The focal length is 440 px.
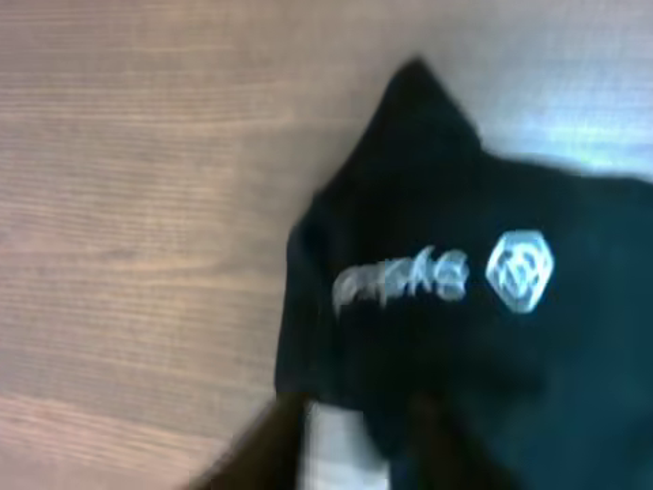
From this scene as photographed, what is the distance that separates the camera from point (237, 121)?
10.62 inches

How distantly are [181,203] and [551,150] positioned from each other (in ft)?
0.723

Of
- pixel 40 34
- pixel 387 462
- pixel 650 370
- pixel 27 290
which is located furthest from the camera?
pixel 27 290

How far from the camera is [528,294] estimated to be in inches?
6.43

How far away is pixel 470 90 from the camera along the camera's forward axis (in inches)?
9.07

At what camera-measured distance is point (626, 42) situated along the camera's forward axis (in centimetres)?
20.6

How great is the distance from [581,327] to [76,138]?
327mm

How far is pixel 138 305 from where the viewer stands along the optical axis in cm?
30.7

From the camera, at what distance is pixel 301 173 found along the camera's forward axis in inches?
10.35

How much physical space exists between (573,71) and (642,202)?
0.247 feet

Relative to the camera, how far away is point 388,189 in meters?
0.232

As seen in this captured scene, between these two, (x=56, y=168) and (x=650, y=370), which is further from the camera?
(x=56, y=168)

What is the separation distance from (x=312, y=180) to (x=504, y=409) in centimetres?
16.6

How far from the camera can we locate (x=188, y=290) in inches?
11.58

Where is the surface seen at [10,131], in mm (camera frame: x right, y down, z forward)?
(-213, -77, 317)

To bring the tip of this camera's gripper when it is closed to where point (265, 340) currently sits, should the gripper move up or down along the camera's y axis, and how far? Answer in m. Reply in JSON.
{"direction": "down", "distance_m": 0.027}

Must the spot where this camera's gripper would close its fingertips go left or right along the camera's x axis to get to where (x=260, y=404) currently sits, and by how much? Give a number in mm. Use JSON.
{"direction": "left", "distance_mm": 50}

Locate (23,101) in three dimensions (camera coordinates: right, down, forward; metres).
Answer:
(-0.201, -0.096, 0.311)

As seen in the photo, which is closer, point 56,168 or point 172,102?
point 172,102

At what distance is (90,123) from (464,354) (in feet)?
0.894

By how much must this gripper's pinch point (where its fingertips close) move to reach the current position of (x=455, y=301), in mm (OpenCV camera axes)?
(42, -12, 72)

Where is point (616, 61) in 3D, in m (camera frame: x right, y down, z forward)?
(0.146, -0.092, 0.209)

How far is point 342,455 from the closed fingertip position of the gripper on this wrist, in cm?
20.9

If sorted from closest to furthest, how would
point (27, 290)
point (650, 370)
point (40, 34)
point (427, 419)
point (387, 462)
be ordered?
point (427, 419)
point (650, 370)
point (387, 462)
point (40, 34)
point (27, 290)

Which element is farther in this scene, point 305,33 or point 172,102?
point 172,102

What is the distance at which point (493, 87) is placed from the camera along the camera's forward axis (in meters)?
0.227

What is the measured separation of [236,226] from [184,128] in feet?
0.223
